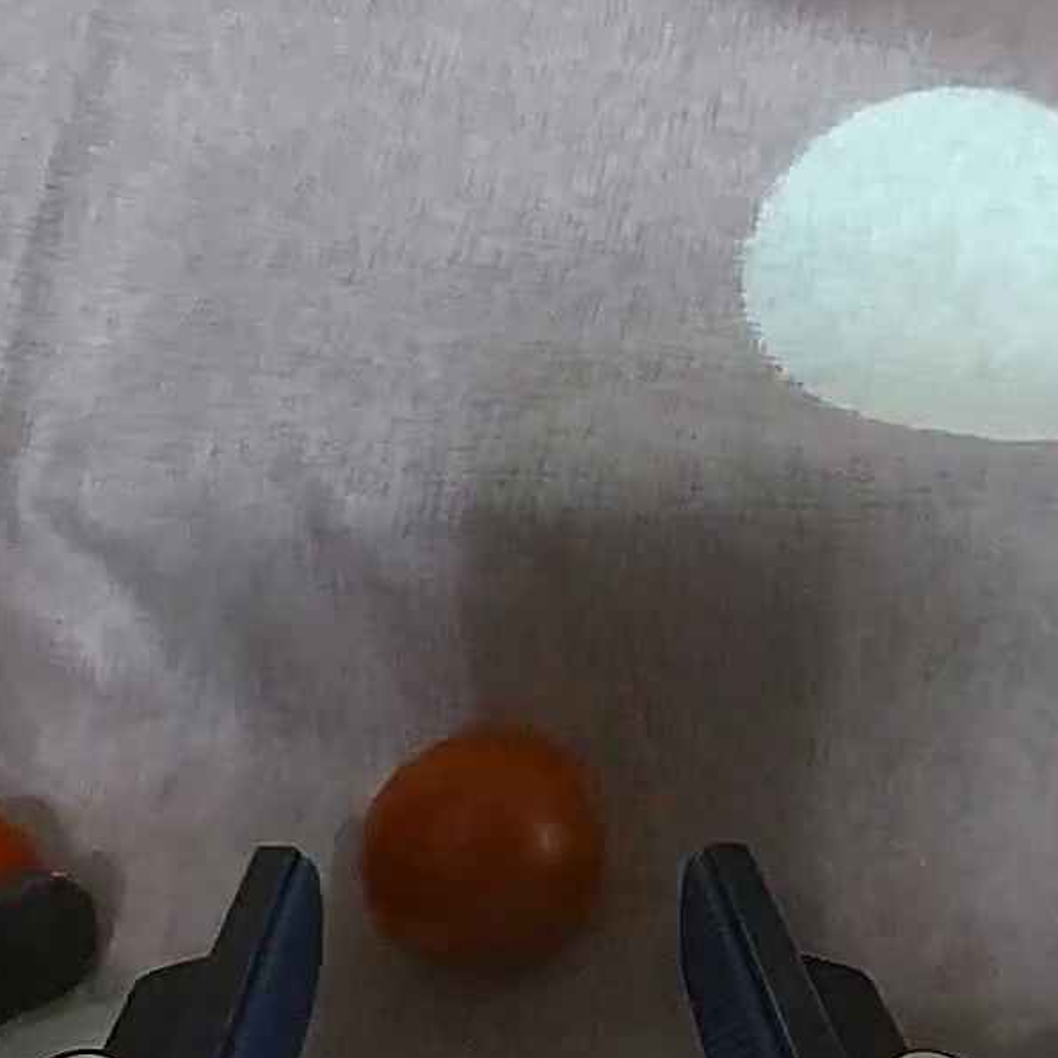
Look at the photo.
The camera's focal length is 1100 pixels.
- the brown round fruit at pixel 480,836 - width: 2.8 centimetres
